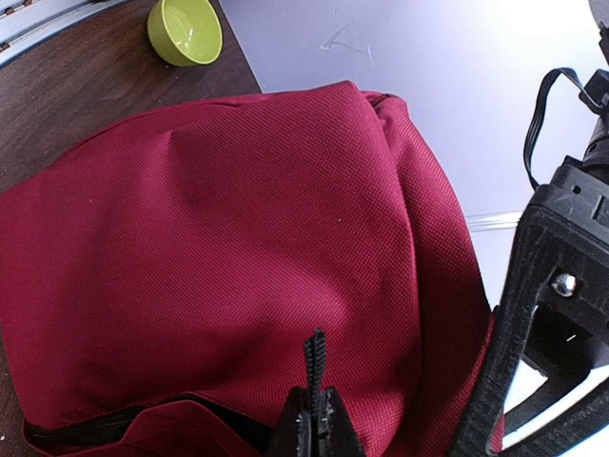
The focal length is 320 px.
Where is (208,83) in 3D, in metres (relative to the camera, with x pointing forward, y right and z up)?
(0.428, -0.148, 0.211)

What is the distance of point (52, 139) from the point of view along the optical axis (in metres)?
0.214

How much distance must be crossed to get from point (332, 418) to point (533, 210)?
0.074 metres

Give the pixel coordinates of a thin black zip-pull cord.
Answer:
(314, 353)

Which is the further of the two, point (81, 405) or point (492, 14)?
point (492, 14)

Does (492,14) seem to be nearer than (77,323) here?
No

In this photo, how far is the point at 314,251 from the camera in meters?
0.131

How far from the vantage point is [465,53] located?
487 mm

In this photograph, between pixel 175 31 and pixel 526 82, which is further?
pixel 526 82

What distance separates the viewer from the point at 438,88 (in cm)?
55.3

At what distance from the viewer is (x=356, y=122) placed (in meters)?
0.132

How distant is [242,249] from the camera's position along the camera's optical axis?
13.4 cm

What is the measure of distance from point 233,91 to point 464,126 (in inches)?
18.13

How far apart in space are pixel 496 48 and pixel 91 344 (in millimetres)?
679

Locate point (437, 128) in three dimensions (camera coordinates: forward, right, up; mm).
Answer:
(618, 267, 205)

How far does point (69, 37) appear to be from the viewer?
217 millimetres

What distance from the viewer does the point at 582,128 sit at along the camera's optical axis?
504mm

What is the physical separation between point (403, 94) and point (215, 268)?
0.574 meters
